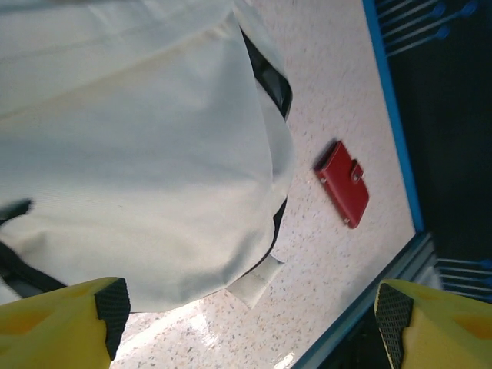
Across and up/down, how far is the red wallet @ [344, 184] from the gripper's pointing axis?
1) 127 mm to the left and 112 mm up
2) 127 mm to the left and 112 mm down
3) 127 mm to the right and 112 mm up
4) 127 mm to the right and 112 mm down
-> 4
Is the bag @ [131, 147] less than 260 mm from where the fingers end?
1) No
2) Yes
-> 2
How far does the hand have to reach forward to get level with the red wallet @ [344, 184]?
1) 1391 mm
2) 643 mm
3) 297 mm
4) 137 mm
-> 3
